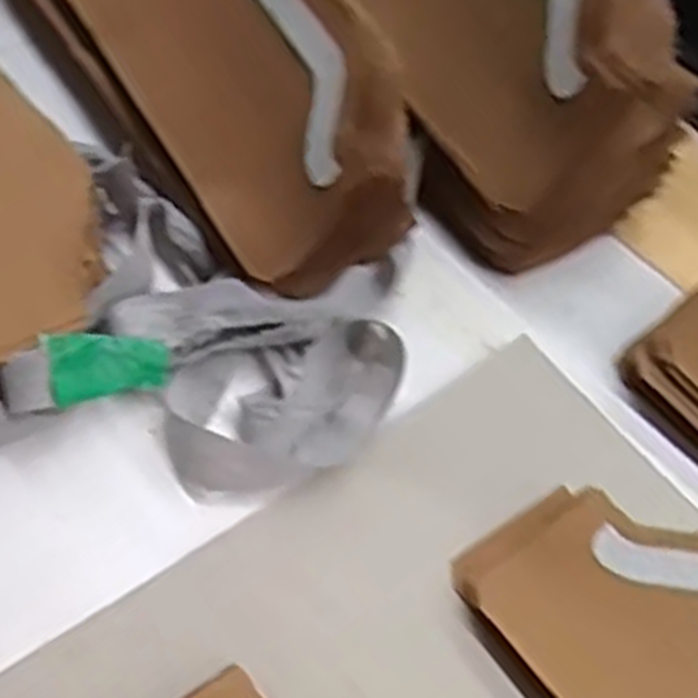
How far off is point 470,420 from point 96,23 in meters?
0.299

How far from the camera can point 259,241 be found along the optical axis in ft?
1.659

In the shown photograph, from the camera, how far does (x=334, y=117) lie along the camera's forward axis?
49.1cm

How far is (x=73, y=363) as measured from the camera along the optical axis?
18.56 inches

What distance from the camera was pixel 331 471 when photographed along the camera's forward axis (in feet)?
1.583

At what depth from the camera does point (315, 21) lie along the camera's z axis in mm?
525

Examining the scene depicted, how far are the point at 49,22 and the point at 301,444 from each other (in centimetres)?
32.3

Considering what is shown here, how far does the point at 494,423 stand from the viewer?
507 mm

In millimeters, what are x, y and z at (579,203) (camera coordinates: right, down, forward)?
(112, -71, 547)

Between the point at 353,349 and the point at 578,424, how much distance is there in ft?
0.372

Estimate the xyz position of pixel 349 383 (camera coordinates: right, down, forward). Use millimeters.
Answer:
(-1, 17, 514)

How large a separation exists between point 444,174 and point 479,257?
0.161 ft

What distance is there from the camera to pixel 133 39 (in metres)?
0.562

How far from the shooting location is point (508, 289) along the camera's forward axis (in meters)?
0.566

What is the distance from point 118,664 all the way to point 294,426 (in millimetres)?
138

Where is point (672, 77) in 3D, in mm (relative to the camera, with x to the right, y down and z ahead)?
(159, -134, 564)

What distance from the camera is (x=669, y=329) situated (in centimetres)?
52.8

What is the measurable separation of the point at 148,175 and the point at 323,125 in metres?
0.124
